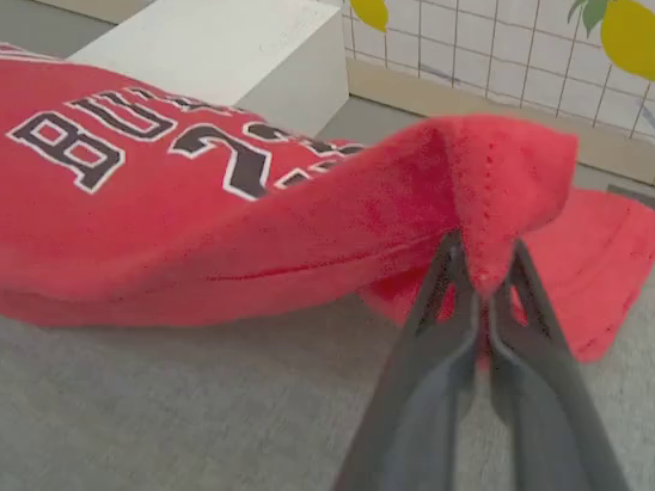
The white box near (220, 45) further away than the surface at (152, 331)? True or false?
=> True.
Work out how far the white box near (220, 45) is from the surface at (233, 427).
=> My estimate is 24.8 inches.
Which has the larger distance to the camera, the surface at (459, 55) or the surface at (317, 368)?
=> I think the surface at (459, 55).
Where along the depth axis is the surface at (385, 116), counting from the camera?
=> Somewhere near 34.0 inches.
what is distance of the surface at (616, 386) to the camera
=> Somewhere near 7.3 inches.
